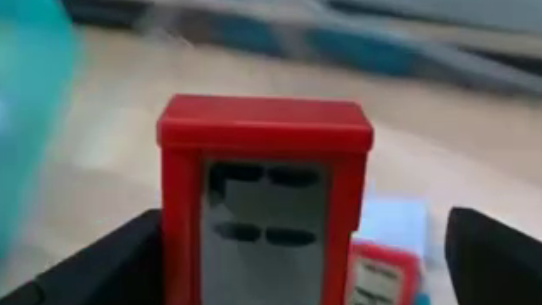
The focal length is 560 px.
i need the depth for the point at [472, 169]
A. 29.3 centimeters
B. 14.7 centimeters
A. 29.3 centimeters

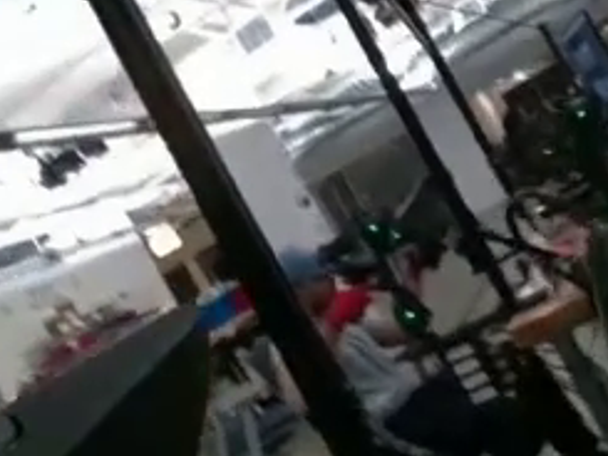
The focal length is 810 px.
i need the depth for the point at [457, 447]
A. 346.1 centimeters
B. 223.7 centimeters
B. 223.7 centimeters

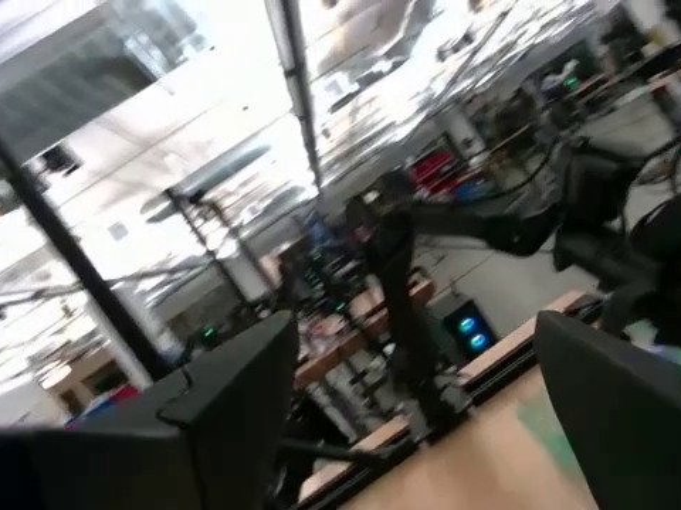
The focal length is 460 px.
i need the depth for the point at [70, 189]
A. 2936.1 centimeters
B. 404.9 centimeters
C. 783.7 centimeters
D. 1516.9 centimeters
B. 404.9 centimeters

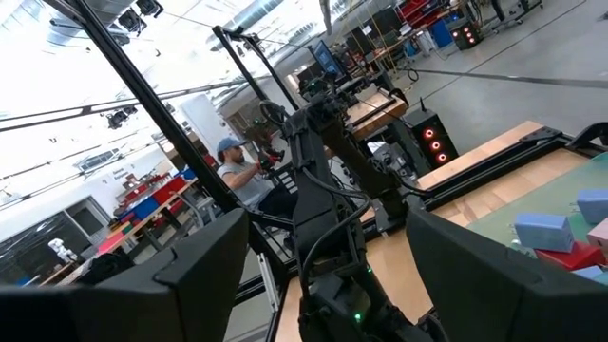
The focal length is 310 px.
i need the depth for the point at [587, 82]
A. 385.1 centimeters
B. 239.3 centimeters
B. 239.3 centimeters

